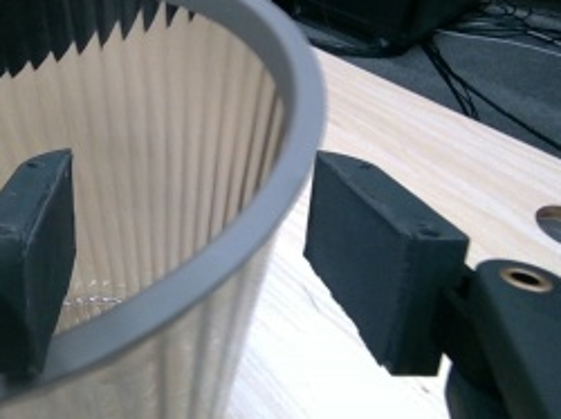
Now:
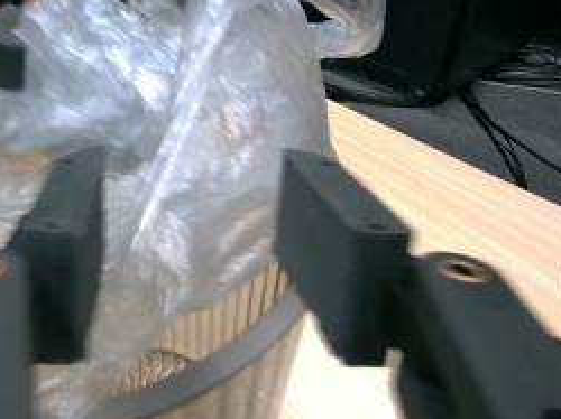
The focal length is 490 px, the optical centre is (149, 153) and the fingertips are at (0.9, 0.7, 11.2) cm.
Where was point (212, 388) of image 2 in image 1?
[143, 341]
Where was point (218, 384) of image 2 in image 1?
[152, 335]
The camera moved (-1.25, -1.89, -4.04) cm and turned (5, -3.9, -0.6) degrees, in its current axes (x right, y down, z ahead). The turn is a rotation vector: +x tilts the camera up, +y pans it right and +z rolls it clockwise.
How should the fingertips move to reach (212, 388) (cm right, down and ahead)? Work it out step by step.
Match in image 1: (143, 341)
Lens distortion: small
Corrected for the turn = (143, 341) rotated by (-5, 3.9, 0.6) degrees = (175, 392)
Parallax in x = 175 − 212 = -37 px
Pixels from centre = 175 − 149 = 26 px
Depth = (focal length × move right − pixels from centre × move ahead) / parallax = (490 × (-1.25) − 26 × (-4.04)) / (-37) = (-612.5 − (-105.04)) / (-37) = -507.46 / (-37) = 13.7 cm
Right of the camera = (x − centre x) × depth / focal length = (212 − 149) × 13.7 / 490 = 1.8 cm
Down from the camera = (y − centre y) × depth / focal length = (388 − 153) × 13.7 / 490 = 6.6 cm
Offset = (right, down, depth) − fingertips = (1.8, 6.6, 13.7) − (0.9, 0.7, 11.2) = (0.9, 5.9, 2.5) cm
Is that point where the fingertips would close? no
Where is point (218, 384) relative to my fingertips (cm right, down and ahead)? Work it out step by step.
Match in image 1: (152, 335)
Lens distortion: small
Corrected for the turn = (152, 335) rotated by (-5, 3.9, 0.6) degrees = (184, 386)
Parallax in x = 184 − 218 = -34 px
Pixels from centre = 184 − 149 = 35 px
Depth = (focal length × move right − pixels from centre × move ahead) / parallax = (490 × (-1.25) − 35 × (-4.04)) / (-34) = (-612.5 − (-141.4)) / (-34) = -471.1 / (-34) = 13.9 cm
Right of the camera = (x − centre x) × depth / focal length = (218 − 149) × 13.9 / 490 = 2.0 cm
Down from the camera = (y − centre y) × depth / focal length = (384 − 153) × 13.9 / 490 = 6.6 cm
Offset = (right, down, depth) − fingertips = (2.0, 6.6, 13.9) − (0.9, 0.7, 11.2) = (1.1, 5.9, 2.7) cm
Is that point where the fingertips would close? no
